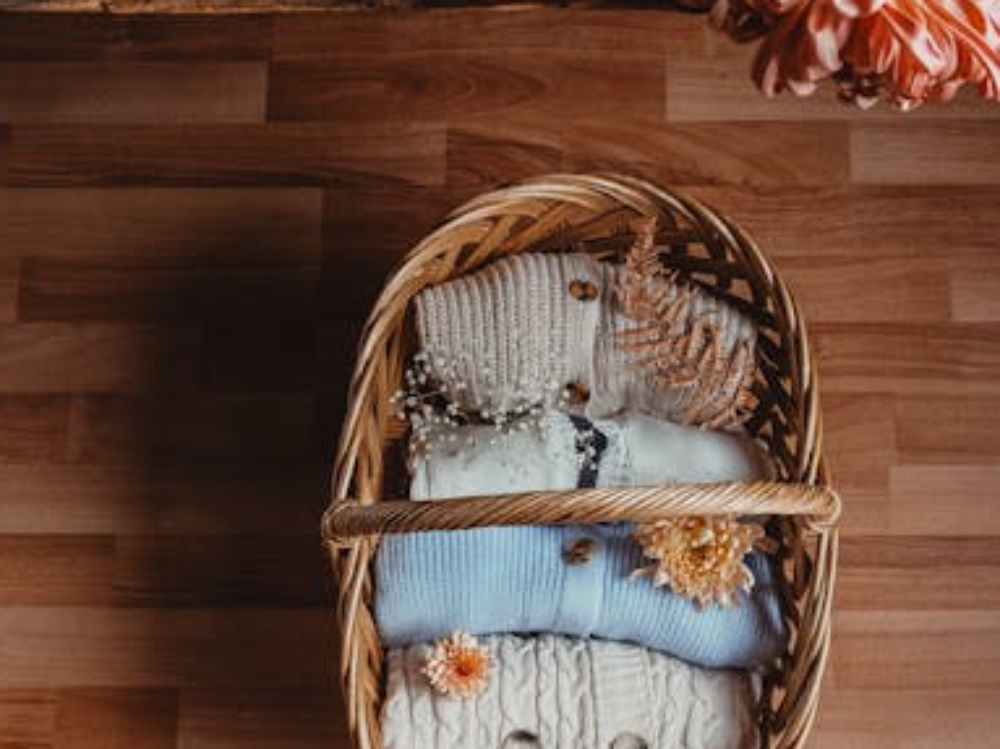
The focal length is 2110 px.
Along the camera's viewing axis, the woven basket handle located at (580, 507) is 1051 mm out.
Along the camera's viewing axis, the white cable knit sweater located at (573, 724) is 1173 mm out.
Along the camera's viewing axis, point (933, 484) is 1430 mm out.
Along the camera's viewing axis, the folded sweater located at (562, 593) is 1168 mm out.
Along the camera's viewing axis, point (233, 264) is 1452 mm out.
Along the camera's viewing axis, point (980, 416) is 1437 mm out.
